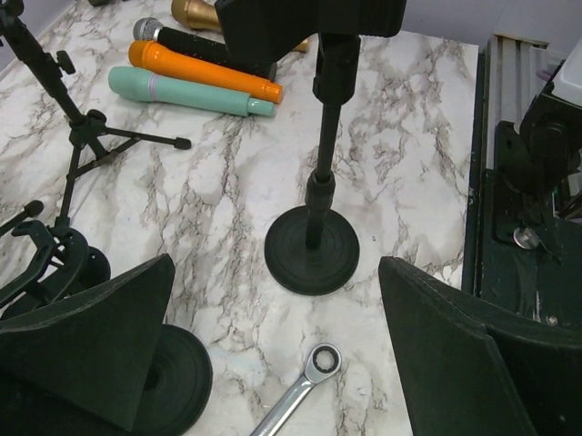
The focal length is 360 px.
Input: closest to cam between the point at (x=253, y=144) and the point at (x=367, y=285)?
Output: the point at (x=367, y=285)
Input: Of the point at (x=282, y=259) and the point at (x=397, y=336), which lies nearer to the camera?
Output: the point at (x=397, y=336)
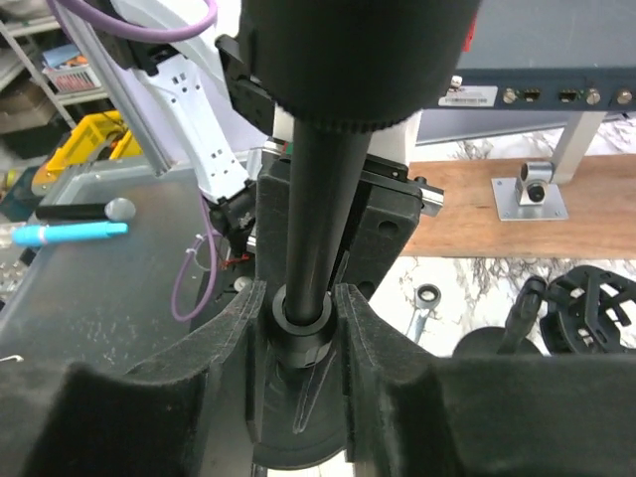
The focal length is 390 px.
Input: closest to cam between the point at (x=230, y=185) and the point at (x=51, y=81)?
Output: the point at (x=230, y=185)
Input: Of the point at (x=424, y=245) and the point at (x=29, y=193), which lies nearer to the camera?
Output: the point at (x=424, y=245)
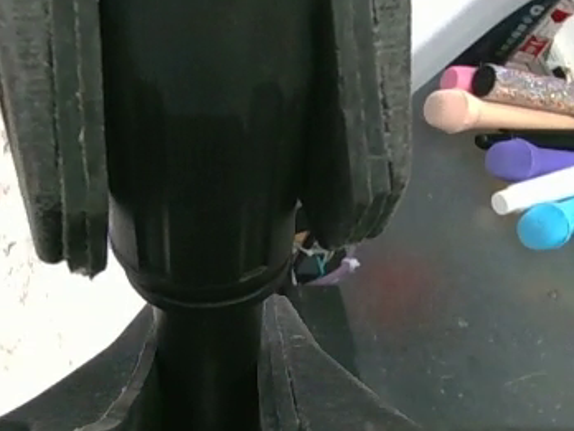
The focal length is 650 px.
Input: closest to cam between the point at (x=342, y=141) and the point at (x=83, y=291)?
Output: the point at (x=342, y=141)
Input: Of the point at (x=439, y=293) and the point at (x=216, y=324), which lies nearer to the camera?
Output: the point at (x=216, y=324)
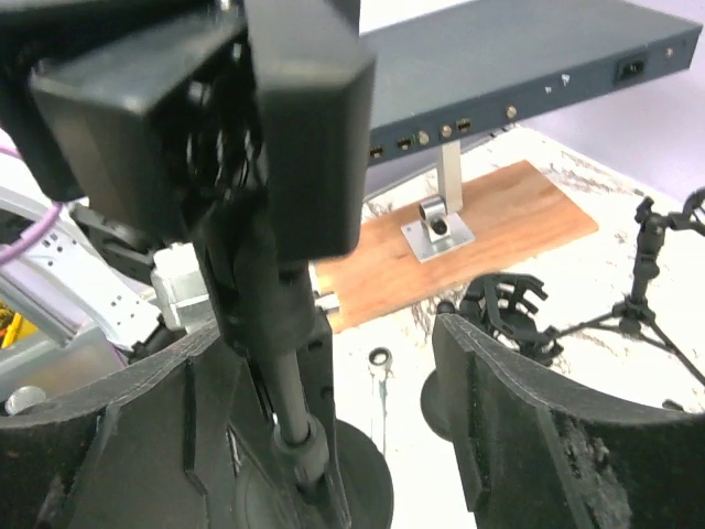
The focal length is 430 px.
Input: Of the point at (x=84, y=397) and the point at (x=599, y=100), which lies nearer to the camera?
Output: the point at (x=84, y=397)
